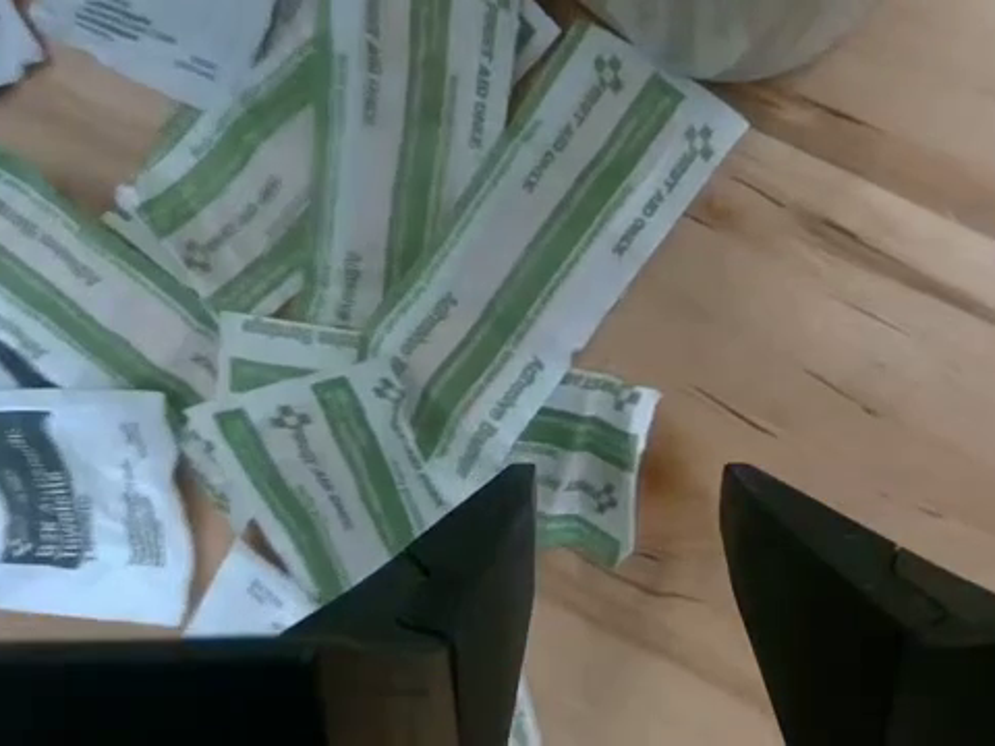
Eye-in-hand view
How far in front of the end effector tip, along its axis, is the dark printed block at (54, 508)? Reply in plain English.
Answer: The forward offset of the dark printed block at (54, 508) from the gripper's fingertips along the gripper's pointing direction is 2.7cm.
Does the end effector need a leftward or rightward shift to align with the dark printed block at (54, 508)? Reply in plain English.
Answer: The dark printed block at (54, 508) lies to the gripper's left.
